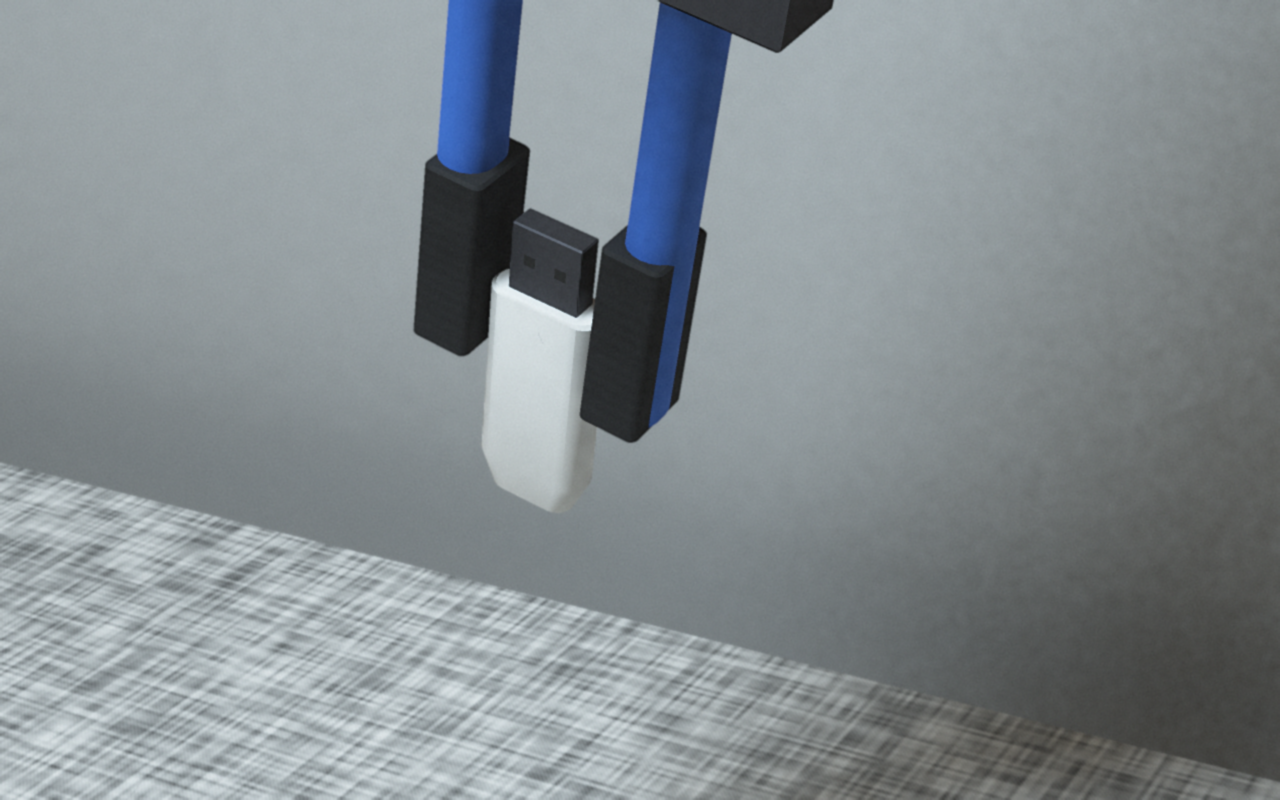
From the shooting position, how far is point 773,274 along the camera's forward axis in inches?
23.41

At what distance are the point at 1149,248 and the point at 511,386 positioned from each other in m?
0.232

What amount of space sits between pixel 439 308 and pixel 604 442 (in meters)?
0.297

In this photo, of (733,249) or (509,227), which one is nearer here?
(509,227)

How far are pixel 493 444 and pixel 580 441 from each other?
0.053 feet

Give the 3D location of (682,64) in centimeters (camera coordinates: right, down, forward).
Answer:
(0.5, -4.3, 30.2)

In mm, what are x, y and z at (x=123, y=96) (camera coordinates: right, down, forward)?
(-150, -88, 688)

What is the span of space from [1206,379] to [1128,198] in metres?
0.046

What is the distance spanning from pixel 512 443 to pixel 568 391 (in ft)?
0.057

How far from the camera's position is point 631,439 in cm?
34.1

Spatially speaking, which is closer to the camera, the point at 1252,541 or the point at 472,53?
the point at 472,53

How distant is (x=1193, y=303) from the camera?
539 millimetres

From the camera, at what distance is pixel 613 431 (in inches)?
13.45

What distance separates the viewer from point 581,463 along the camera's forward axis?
0.357 metres

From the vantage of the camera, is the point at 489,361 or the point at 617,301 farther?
the point at 489,361

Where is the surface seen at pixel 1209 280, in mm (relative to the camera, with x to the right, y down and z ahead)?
(128, -27, 535)

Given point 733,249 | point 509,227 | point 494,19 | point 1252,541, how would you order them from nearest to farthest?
point 494,19 < point 509,227 < point 1252,541 < point 733,249

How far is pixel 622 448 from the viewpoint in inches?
25.23

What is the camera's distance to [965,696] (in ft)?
2.011

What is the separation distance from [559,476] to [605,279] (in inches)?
1.70

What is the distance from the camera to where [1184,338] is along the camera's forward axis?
543mm

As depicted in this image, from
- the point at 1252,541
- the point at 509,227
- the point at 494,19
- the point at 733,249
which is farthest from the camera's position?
the point at 733,249

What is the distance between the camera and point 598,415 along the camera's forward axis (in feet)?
1.121
